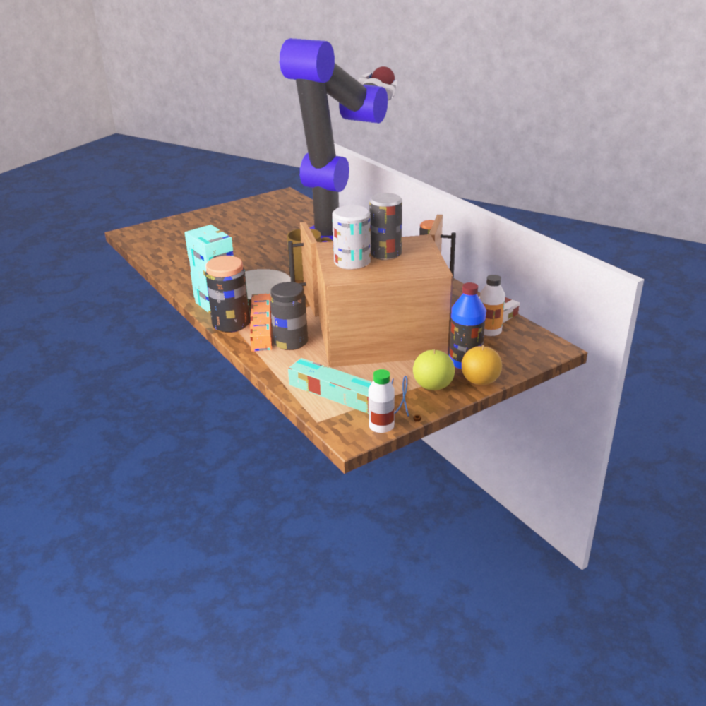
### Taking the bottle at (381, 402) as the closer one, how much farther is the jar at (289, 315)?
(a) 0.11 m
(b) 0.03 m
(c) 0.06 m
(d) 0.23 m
d

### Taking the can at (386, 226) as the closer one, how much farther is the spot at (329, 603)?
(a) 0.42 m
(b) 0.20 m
a

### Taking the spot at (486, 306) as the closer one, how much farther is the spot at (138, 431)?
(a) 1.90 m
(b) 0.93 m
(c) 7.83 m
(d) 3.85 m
b

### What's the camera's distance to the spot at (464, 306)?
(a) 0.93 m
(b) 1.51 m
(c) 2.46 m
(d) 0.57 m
b

